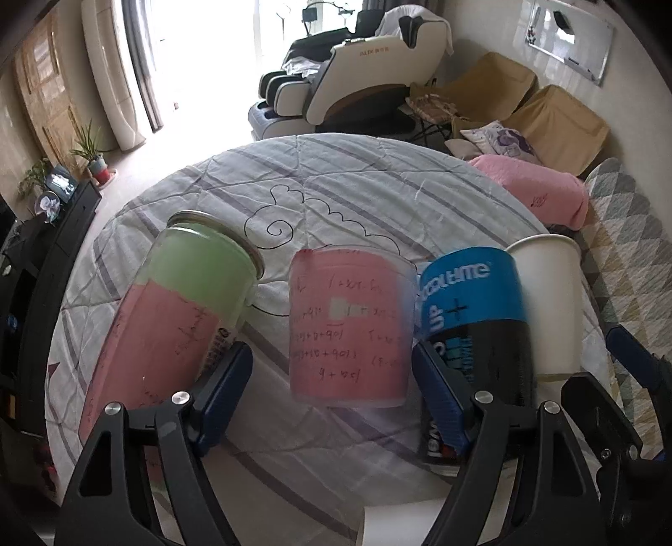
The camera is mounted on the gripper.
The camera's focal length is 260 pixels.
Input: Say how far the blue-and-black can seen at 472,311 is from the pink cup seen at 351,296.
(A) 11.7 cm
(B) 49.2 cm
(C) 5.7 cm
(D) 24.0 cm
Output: (C)
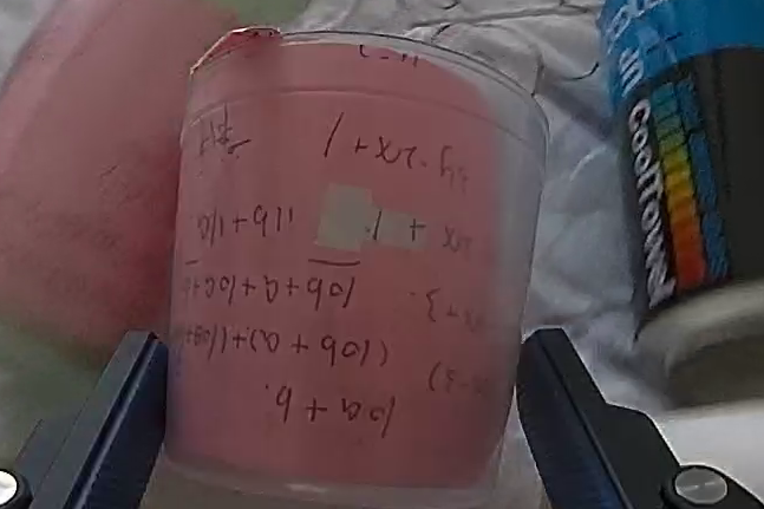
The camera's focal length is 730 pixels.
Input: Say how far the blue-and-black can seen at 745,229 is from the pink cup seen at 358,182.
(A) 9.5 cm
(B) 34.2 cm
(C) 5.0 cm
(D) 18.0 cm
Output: (A)
